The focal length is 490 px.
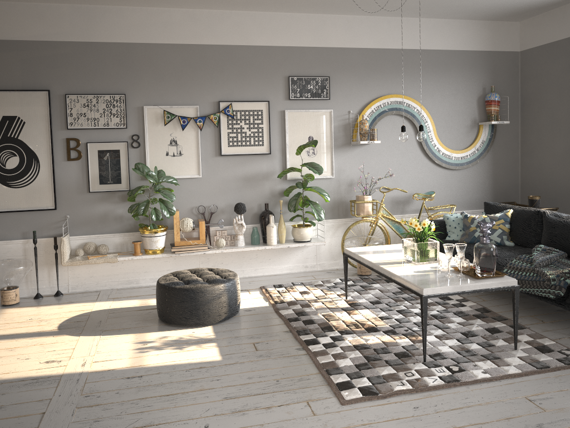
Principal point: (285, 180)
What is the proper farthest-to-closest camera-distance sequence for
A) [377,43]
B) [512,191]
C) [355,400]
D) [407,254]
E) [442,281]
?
[512,191]
[377,43]
[407,254]
[442,281]
[355,400]

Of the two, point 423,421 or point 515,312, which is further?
point 515,312

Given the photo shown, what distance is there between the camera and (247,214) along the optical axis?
18.5 feet

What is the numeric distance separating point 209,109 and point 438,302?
122 inches

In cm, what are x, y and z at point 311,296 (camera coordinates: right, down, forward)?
(26, 112, 478)

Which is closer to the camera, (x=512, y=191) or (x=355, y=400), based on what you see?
(x=355, y=400)

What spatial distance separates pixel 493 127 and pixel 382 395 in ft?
14.8

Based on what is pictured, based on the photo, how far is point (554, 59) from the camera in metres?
5.84

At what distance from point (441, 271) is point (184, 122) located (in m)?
3.13

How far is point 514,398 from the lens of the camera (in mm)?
2766

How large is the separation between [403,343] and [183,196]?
2.92 meters

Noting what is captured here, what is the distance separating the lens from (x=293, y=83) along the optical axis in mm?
5668

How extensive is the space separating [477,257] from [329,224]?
257 centimetres

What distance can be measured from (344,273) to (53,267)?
3047mm

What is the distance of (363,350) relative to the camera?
3.43 meters

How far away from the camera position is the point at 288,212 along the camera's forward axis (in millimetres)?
5754

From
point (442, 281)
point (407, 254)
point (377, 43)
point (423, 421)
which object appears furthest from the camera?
point (377, 43)

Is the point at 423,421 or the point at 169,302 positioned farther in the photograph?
the point at 169,302

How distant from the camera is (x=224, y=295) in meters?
4.11

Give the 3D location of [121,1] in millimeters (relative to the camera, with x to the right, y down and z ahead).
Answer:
(-1675, -1826, 5032)

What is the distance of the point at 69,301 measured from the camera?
4.89 metres

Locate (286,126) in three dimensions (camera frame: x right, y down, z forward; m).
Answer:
(0.02, -0.62, 5.67)

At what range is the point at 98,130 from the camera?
521 cm
